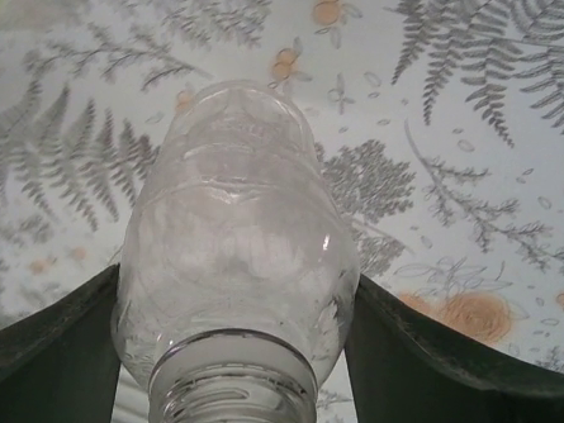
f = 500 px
- Quick one: the spot at (235, 337) nearer the lens than the spot at (162, 22)?
= yes
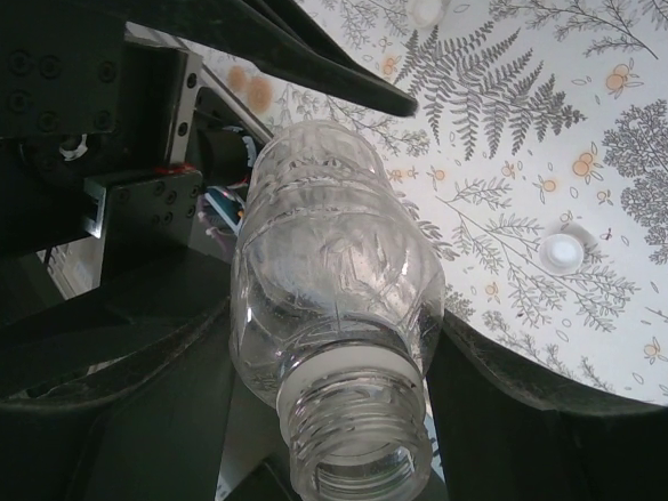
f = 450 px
- Quick one: the spot at (378, 410) nearer the lens than the spot at (432, 191)?
= yes
